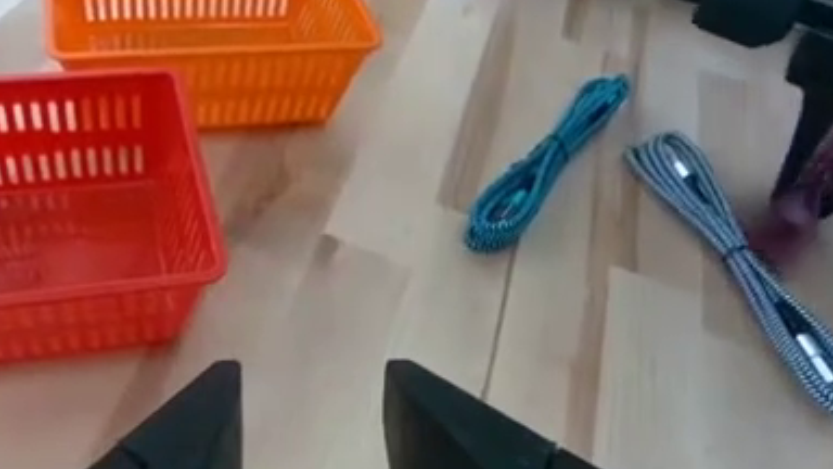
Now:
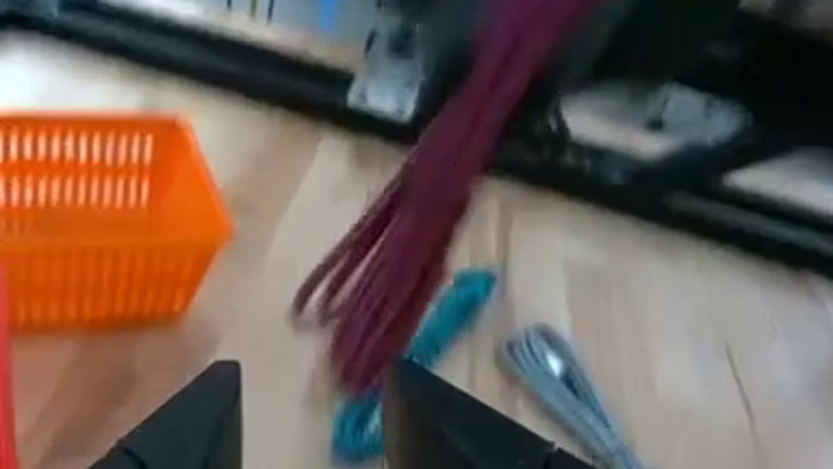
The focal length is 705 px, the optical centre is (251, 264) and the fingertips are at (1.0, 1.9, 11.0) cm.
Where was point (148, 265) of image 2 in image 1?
[299, 74]
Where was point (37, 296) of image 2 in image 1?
[203, 100]
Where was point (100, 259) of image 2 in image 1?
[257, 67]
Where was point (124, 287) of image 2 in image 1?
[278, 93]
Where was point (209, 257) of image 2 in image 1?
[353, 66]
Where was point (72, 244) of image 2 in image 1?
[227, 52]
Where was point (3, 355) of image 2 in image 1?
[194, 146]
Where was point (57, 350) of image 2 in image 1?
[218, 150]
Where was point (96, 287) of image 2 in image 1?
[253, 93]
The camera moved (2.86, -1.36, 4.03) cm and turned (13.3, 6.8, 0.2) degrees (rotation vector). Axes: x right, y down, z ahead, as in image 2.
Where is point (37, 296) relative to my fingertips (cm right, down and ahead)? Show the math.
In image 1: (203, 100)
Lens distortion: small
Corrected for the turn = (203, 100) rotated by (-13.3, -6.8, -0.2) degrees = (120, 266)
Parallax in x = 120 − 37 = 83 px
Pixels from centre = 120 − 251 = -131 px
Depth = (focal length × move right − pixels from centre × move ahead) ÷ parallax = (705 × 2.86 − (-131) × 4.03) ÷ 83 = (2016.3 − (-527.93)) ÷ 83 = 2544.23 ÷ 83 = 30.7 cm
Right of the camera = (x − centre x) × depth ÷ focal length = (37 − 251) × 30.7 ÷ 705 = -9.3 cm
Down from the camera = (y − centre y) × depth ÷ focal length = (296 − 264) × 30.7 ÷ 705 = 1.4 cm
From the fingertips = (right, down, depth) − fingertips = (-9.3, 1.4, 30.7) − (1.0, 1.9, 11.0) = (-10.3, -0.5, 19.7) cm
If I closed now, would that point be between the fingertips? no
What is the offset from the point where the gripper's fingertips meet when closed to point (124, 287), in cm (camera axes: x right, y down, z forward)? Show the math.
In image 1: (278, 93)
Lens distortion: small
Corrected for the turn = (278, 93) rotated by (-13.3, -6.8, -0.2) degrees = (194, 260)
Parallax in x = 194 − 124 = 70 px
Pixels from centre = 194 − 251 = -57 px
Depth = (focal length × move right − pixels from centre × move ahead) ÷ parallax = (705 × 2.86 − (-57) × 4.03) ÷ 70 = (2016.3 − (-229.71)) ÷ 70 = 2246.01 ÷ 70 = 32.1 cm
Right of the camera = (x − centre x) × depth ÷ focal length = (124 − 251) × 32.1 ÷ 705 = -5.8 cm
Down from the camera = (y − centre y) × depth ÷ focal length = (287 − 264) × 32.1 ÷ 705 = 1.0 cm
From the fingertips = (right, down, depth) − fingertips = (-5.8, 1.0, 32.1) − (1.0, 1.9, 11.0) = (-6.8, -0.9, 21.1) cm
If I closed now, would that point be between the fingertips? no
